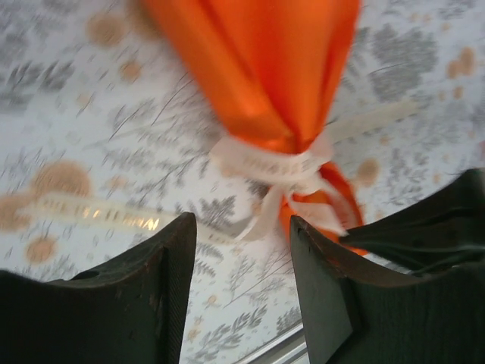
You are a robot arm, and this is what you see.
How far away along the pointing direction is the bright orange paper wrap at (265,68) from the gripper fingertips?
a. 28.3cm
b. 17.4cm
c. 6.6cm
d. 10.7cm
b
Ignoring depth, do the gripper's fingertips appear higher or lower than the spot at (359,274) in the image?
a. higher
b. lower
a
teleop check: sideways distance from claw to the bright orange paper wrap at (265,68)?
Right: 2.0cm
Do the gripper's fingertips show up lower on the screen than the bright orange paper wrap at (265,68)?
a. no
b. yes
b
